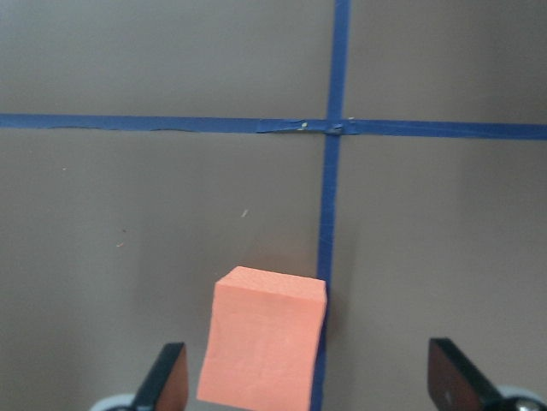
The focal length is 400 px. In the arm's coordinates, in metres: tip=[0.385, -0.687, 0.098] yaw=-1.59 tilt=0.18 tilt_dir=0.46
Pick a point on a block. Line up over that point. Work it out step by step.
Block: at (306, 365)
Where the gripper would land: (306, 325)
Offset right in the image ≈ -0.001 m
Offset up in the image ≈ -0.021 m
Image right, in the arm's axes = (cos(yaw), sin(yaw)) = (cos(-1.59), sin(-1.59)) = (-0.019, -1.000)
Image up, in the arm's axes = (-sin(yaw), cos(yaw)) = (1.000, -0.019)
Move = offset right * image right + offset up * image up = -0.001 * (-0.019, -1.000) + (-0.021) * (1.000, -0.019) = (-0.021, 0.001) m
Goal = tip + move = (0.385, -0.687) + (-0.021, 0.001) = (0.364, -0.686) m
Distance to move = sqrt((-0.021)^2 + 0.001^2) = 0.021 m
Lined up to begin with (within 0.02 m)? 0.021 >= 0.02, so no
